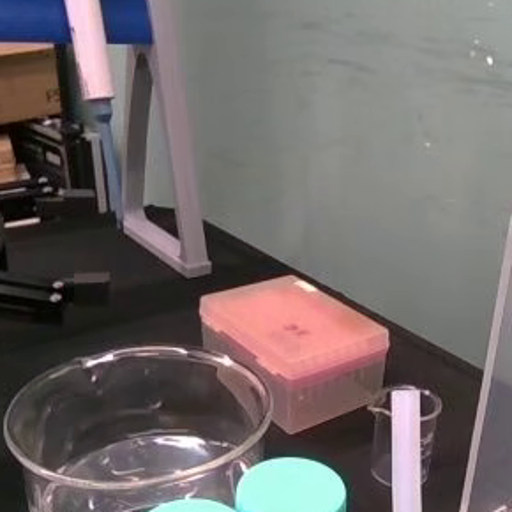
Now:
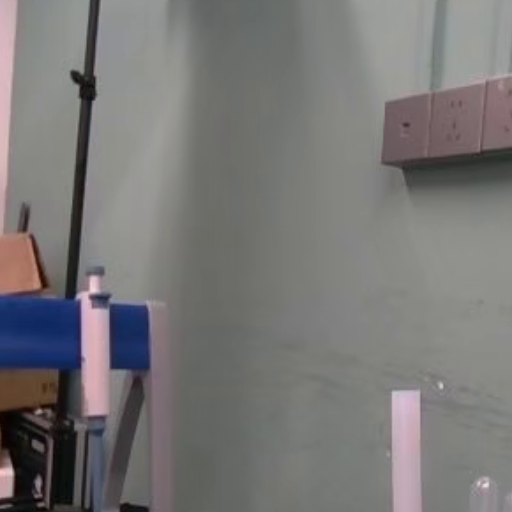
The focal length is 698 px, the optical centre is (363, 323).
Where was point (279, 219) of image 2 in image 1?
out of view
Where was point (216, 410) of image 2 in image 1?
[234, 108]
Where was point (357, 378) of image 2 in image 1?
[391, 59]
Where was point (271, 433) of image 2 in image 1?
[296, 129]
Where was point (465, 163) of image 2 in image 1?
out of view
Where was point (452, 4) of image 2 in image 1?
out of view
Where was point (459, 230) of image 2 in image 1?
out of view
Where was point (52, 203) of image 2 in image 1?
out of view
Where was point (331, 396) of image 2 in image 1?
[361, 82]
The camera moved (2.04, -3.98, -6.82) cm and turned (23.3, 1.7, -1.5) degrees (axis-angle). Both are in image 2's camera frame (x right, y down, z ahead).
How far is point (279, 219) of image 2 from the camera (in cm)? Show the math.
In image 1: out of view, so can't triangulate
Depth: about 118.8 cm
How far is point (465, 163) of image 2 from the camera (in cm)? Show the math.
In image 1: out of view, so can't triangulate
Depth: about 88.4 cm
